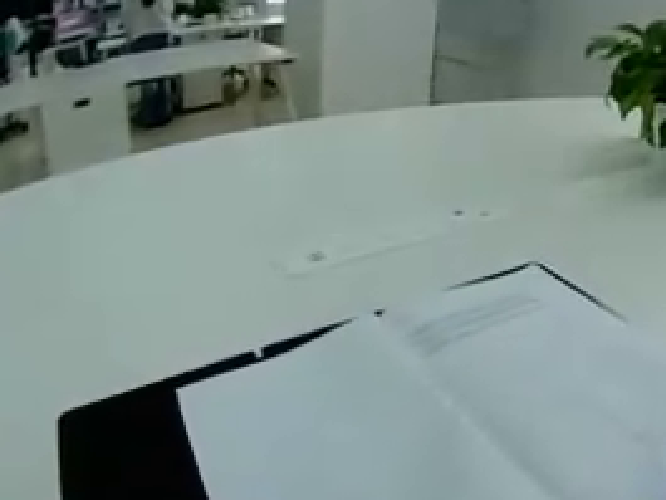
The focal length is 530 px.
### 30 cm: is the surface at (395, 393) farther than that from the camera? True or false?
true

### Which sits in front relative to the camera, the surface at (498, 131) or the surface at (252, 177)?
the surface at (252, 177)

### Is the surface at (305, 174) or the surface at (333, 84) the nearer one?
the surface at (305, 174)

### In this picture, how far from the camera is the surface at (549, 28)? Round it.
284 cm

